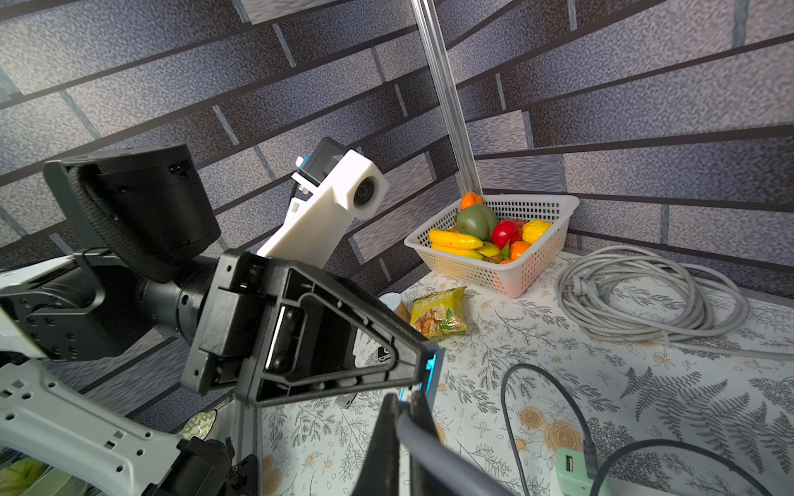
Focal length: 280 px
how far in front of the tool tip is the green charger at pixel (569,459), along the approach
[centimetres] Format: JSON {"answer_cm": 9}
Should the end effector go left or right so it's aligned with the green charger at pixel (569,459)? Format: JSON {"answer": "right"}
